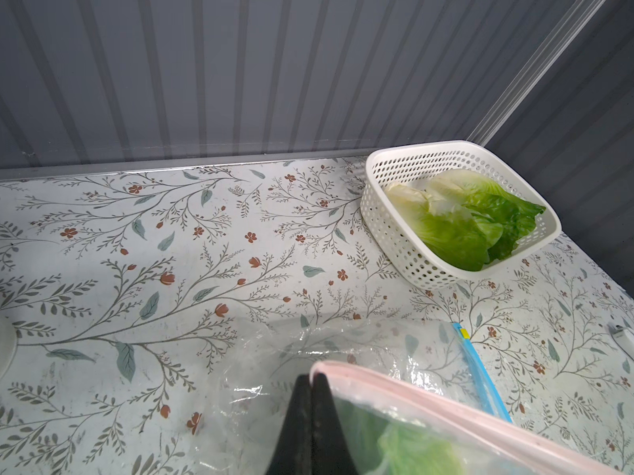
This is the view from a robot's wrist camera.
I need to know which is nearer the camera, the point at 295,390 or the white basket @ 390,242.
the point at 295,390

I need to know which is nearer the camera, the point at 427,40 or the point at 48,179.
the point at 48,179

I need to know which is nearer the camera, the point at 157,104 or the point at 323,160.
the point at 157,104

I need to know which is nearer the camera, the point at 380,33 or the point at 607,250.
the point at 380,33

